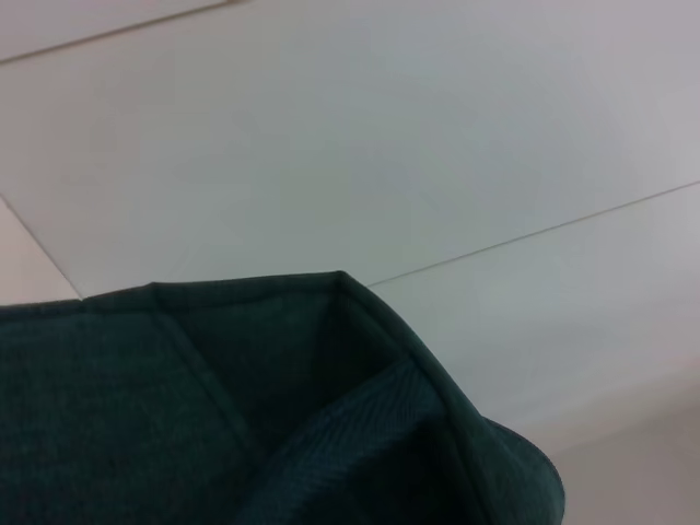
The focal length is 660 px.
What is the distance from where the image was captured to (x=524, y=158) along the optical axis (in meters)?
0.600

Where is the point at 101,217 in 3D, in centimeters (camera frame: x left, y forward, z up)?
(18.9, 52.4, 3.8)

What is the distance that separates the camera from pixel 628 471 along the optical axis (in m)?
1.350

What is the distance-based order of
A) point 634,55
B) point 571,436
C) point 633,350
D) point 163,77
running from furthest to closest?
point 571,436 → point 633,350 → point 634,55 → point 163,77

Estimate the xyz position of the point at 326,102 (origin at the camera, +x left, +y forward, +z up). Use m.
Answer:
(0.012, 0.489, 0.120)

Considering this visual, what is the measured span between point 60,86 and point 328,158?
20.2 cm

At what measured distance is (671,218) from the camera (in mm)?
753

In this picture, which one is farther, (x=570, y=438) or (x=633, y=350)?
(x=570, y=438)

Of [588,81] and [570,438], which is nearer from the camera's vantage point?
[588,81]

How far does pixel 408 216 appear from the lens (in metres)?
0.622

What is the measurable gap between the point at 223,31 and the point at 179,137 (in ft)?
0.295

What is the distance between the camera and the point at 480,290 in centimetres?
77.0

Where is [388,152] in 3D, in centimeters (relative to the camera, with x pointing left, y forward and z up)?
(-3.8, 54.8, 9.3)

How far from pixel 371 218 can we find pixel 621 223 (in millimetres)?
304

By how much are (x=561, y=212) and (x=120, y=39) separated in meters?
0.460

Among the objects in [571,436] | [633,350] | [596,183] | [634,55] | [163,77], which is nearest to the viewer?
[163,77]

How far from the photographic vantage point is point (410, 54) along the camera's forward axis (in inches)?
18.72

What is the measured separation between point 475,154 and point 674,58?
0.176 metres

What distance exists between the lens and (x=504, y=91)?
528 millimetres

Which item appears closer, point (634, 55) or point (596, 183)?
point (634, 55)

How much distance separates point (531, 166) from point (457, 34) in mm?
182

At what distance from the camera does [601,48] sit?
521 mm

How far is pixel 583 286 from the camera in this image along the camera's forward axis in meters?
0.827
